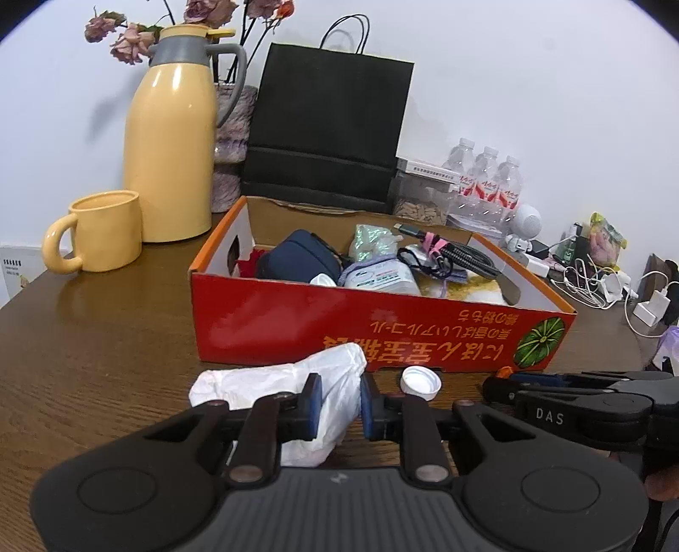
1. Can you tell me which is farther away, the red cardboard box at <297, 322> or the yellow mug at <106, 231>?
Between the red cardboard box at <297, 322> and the yellow mug at <106, 231>, the one lying at greater depth is the yellow mug.
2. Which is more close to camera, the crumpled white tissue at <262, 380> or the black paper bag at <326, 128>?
Between the crumpled white tissue at <262, 380> and the black paper bag at <326, 128>, the one closer to the camera is the crumpled white tissue.
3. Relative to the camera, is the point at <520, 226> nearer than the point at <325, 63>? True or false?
False.
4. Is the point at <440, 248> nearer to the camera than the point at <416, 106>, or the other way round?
Checking the point at <416, 106> against the point at <440, 248>, the one with less depth is the point at <440, 248>.
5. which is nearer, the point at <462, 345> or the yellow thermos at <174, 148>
Of the point at <462, 345> and the yellow thermos at <174, 148>, nearest the camera position is the point at <462, 345>.
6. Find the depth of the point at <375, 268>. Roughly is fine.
By my estimate, the point at <375, 268> is 0.28 m from the camera.
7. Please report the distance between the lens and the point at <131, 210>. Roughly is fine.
The estimated depth of the point at <131, 210> from the camera is 0.29 m.
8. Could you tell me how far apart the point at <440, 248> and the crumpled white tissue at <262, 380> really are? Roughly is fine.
From the point at <440, 248> to the crumpled white tissue at <262, 380> it is 0.21 m.
